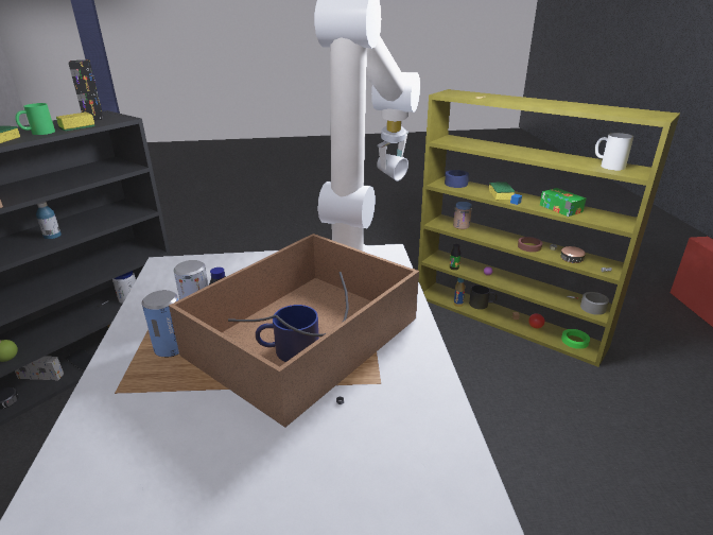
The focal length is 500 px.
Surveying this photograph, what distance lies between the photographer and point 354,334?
2.977 feet

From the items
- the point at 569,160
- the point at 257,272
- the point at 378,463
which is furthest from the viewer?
the point at 569,160

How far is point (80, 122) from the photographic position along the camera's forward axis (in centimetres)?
169.1

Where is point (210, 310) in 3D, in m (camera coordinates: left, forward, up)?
(0.297, 1.002, -0.088)

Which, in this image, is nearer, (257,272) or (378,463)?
(378,463)

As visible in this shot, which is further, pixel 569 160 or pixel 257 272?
pixel 569 160

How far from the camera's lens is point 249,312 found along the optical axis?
1095 millimetres

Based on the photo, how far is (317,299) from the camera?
115.7 cm

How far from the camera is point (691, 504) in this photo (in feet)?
4.878

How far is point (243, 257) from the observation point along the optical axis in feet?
4.438

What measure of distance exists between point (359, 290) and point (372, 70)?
0.530m

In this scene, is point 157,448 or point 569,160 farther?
point 569,160

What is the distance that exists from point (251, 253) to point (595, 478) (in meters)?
1.259

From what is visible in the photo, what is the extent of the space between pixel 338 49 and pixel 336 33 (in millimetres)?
31

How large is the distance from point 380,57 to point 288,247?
19.50 inches

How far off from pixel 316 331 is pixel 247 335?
0.172 metres

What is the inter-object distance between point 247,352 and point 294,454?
0.175 m

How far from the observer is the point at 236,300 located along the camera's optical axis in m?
1.051

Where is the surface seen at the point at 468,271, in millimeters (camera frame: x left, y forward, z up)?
(-511, 2293, -18)

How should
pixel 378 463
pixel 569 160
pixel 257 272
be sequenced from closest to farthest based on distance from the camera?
1. pixel 378 463
2. pixel 257 272
3. pixel 569 160

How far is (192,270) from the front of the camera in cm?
104.0

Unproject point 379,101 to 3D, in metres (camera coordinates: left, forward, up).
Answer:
(-0.063, 1.397, 0.465)

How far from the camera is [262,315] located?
1100 millimetres
